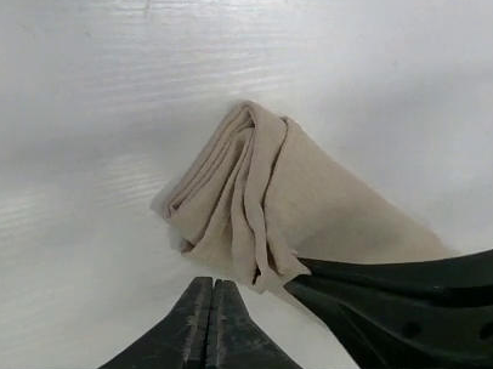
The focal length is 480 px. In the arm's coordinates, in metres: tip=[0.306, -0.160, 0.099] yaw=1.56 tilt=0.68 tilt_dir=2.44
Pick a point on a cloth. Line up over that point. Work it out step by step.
Cloth: pixel (262, 200)
Where the gripper would land: (133, 206)
Gap right in the picture ≈ 0.066 m
Gap up in the picture ≈ -0.005 m
Picture right, in the arm's axes = (cos(yaw), sin(yaw)) = (cos(1.56), sin(1.56)) = (0.011, 1.000)
Picture up, in the arm's axes = (-sin(yaw), cos(yaw)) = (-1.000, 0.011)
Move = gap right · picture right + gap up · picture up = 0.066 · (0.011, 1.000) + (-0.005) · (-1.000, 0.011) = (0.006, 0.066) m
New position = tip + move = (0.306, -0.160) + (0.006, 0.066) = (0.312, -0.094) m
Distance to move = √(0.006² + 0.066²) = 0.066 m
Already lined up (within 0.02 m)? 0.066 ≥ 0.02, so no
